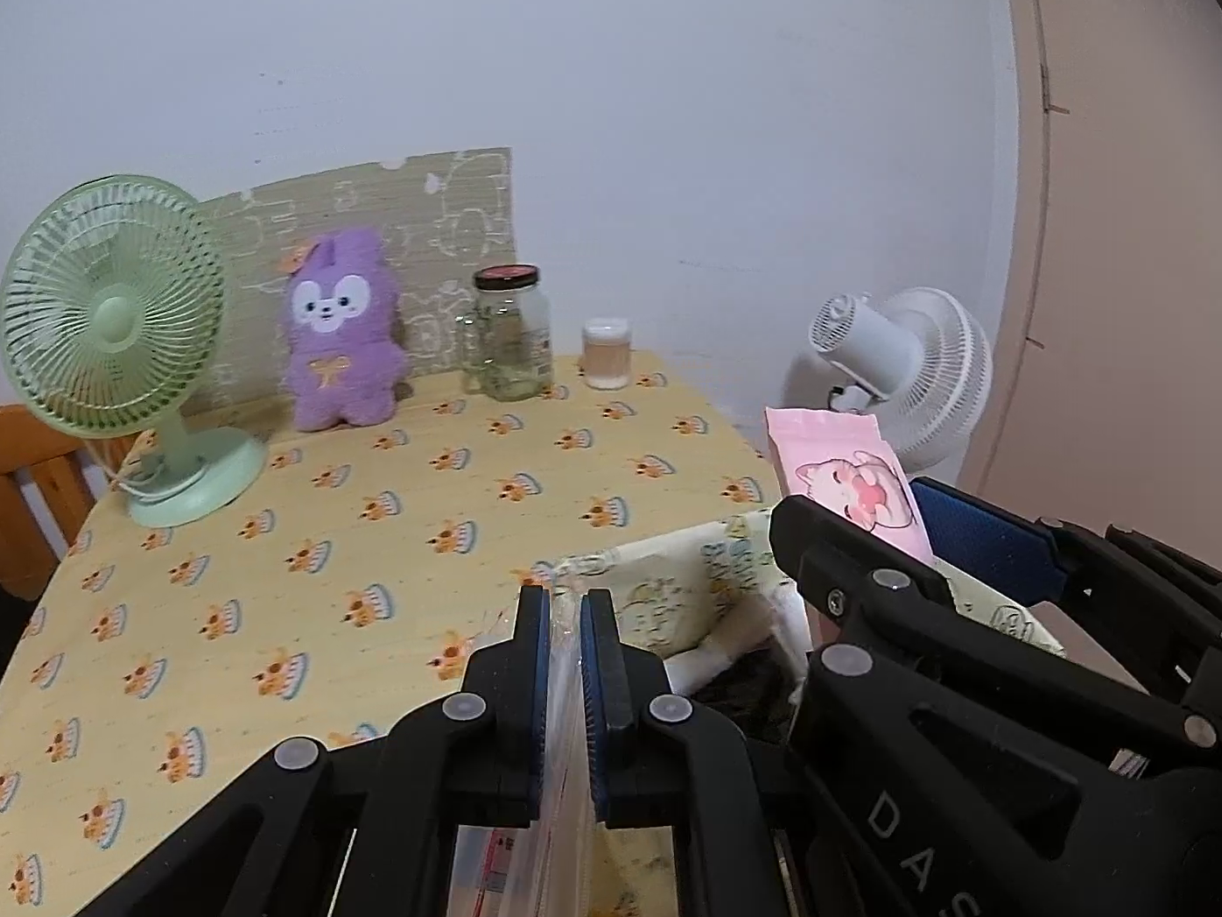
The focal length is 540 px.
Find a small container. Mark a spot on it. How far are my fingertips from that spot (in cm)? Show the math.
Where the fingertips would meet: at (556, 604), depth ≈ 13.1 cm
Small container: at (606, 351), depth ≈ 58.5 cm
Ahead = object depth - fingertip depth = 58.5 - 13.1 = 45.4 cm
Right of the fingertips ≈ 5.4 cm
Down from the fingertips ≈ -15.8 cm
Straight-line distance = sqrt(ahead^2 + right^2 + down^2) = sqrt(45.4^2 + 5.4^2 + (-15.8)^2) = 48.4 cm
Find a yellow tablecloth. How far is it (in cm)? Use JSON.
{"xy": [307, 551], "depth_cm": 38.6}
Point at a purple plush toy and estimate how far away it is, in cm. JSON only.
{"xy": [342, 340], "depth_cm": 52.0}
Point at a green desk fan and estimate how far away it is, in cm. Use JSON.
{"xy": [113, 306], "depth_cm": 28.2}
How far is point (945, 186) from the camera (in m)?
0.706
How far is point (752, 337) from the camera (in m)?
0.769
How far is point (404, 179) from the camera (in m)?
0.545
